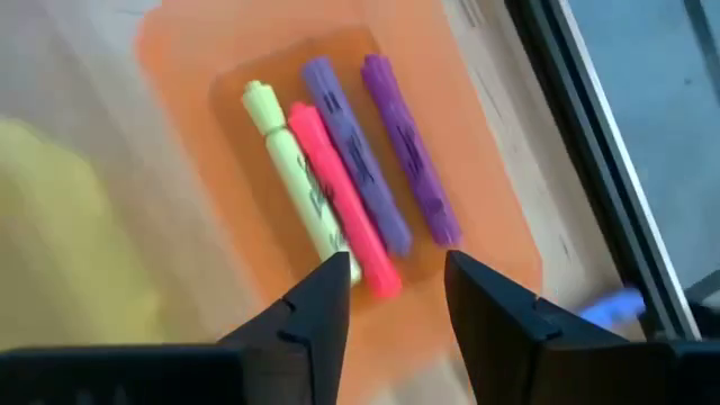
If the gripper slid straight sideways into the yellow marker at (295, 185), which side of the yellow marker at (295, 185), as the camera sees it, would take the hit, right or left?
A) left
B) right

B) right

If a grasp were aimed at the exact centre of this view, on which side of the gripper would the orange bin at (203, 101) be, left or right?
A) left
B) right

A) left

